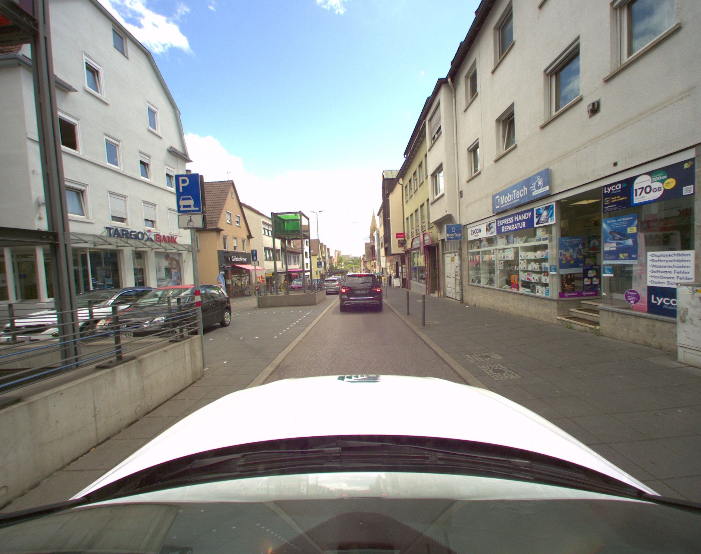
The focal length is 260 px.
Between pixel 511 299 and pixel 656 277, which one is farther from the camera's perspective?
pixel 511 299

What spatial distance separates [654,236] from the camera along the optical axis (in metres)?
4.80

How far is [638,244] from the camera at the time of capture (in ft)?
15.7

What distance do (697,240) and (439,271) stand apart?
442 inches

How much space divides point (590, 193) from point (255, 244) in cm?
3470

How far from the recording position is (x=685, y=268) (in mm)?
3785

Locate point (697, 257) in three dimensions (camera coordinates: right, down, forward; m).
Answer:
(4.69, -0.24, 3.59)

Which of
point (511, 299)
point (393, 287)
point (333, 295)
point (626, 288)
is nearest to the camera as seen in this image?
point (626, 288)

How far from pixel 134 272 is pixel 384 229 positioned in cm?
2390

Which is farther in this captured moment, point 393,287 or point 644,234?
point 393,287

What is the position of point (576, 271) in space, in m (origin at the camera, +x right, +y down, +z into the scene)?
(5.23, -0.08, 6.19)

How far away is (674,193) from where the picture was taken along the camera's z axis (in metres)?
3.85

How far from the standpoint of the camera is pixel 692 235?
11.9 feet

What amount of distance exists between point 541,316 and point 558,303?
66 centimetres

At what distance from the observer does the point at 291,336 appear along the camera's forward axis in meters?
6.87

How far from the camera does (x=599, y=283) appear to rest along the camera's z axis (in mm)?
6228

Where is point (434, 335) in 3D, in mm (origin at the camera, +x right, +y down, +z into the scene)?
(1973, 1464, 6513)

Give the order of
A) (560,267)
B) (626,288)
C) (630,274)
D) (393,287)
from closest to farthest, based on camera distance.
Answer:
(626,288) < (630,274) < (560,267) < (393,287)

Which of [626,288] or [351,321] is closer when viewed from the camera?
[626,288]

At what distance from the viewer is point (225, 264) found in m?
24.3

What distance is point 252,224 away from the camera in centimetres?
3481

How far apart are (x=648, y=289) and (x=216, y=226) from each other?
2632 centimetres

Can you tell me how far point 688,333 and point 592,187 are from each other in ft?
9.77
